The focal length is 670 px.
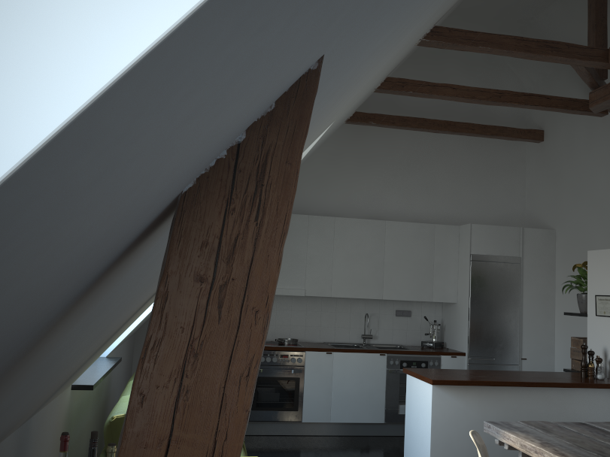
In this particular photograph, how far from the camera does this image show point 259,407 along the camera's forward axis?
6991mm

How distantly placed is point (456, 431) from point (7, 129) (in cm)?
505

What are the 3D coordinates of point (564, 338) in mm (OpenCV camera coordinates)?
(2901, 1233, 7370)

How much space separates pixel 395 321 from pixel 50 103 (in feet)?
26.0

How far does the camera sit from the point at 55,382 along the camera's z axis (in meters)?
2.17

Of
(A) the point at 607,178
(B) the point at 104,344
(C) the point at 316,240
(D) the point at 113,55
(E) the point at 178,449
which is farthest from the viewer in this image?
(C) the point at 316,240

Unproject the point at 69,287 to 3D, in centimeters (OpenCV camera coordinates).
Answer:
(-26, 7, 76)

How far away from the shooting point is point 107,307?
1424 mm

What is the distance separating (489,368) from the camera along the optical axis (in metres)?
7.38

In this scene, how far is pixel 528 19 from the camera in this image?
758 cm

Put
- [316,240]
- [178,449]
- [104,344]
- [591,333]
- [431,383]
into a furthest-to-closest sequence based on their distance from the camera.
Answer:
1. [316,240]
2. [591,333]
3. [431,383]
4. [104,344]
5. [178,449]

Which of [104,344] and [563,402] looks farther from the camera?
[563,402]

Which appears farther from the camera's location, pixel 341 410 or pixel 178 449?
pixel 341 410

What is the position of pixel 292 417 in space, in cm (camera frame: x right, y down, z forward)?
(-12, 197, 704)

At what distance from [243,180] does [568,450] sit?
3095 mm

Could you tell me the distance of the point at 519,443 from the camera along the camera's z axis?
11.9 ft

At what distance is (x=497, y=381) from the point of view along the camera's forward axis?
4.98m

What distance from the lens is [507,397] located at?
16.5 feet

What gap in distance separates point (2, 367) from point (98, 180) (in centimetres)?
50

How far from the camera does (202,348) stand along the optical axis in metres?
0.86

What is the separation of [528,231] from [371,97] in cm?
250

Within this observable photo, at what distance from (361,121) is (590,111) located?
2501 mm

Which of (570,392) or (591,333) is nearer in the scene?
(570,392)
